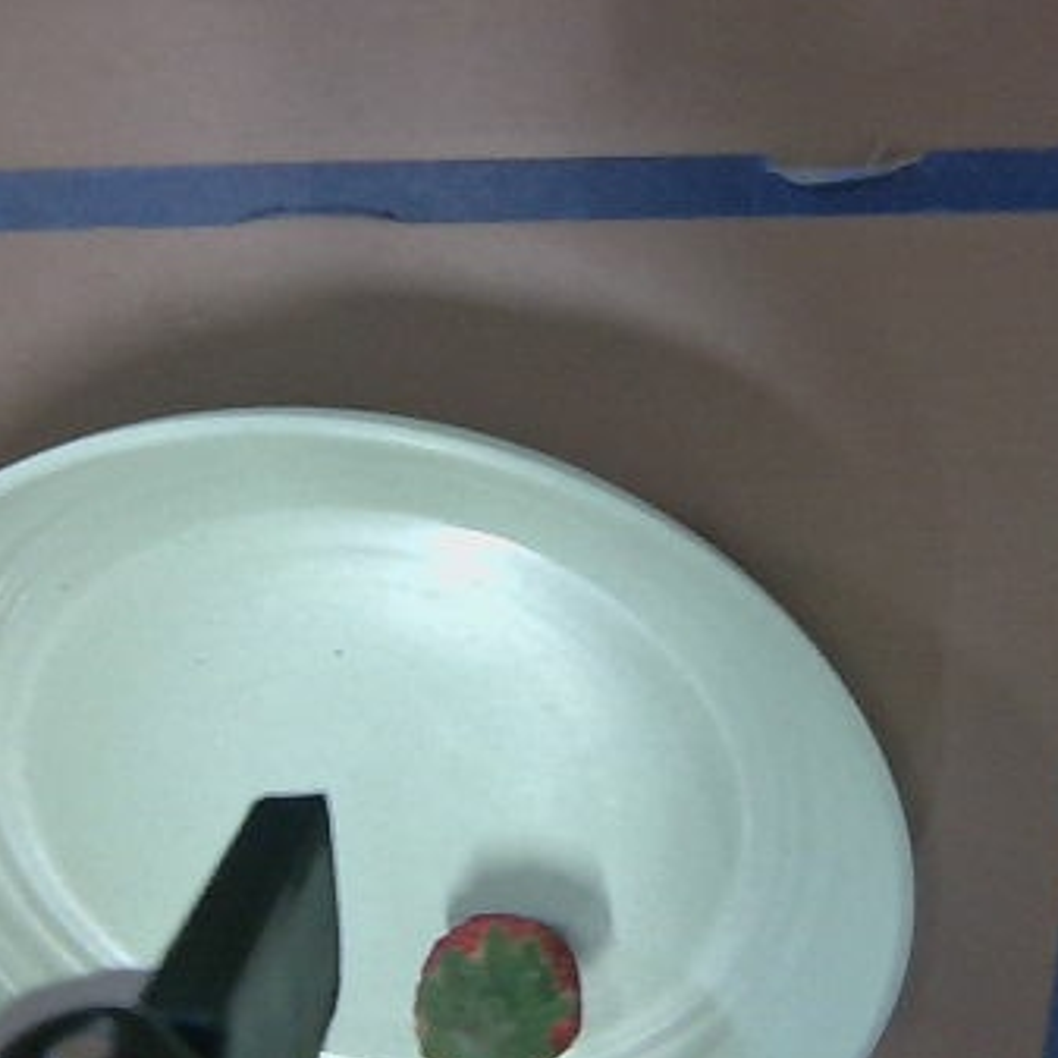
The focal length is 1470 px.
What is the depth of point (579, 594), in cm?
24.1
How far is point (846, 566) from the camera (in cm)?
24.8
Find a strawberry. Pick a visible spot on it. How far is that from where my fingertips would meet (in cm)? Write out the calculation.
Where the fingertips would meet: at (769, 825), depth ≈ 15.9 cm
Strawberry: at (497, 990), depth ≈ 26.8 cm
Forward = object depth − fingertip depth = 26.8 − 15.9 = 10.9 cm
Right of the fingertips ≈ -4.2 cm
Down from the fingertips ≈ 5.7 cm
Distance = √(forward² + right² + down²) = √(10.9² + (-4.2)² + 5.7²) = 13.0 cm
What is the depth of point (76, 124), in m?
0.22
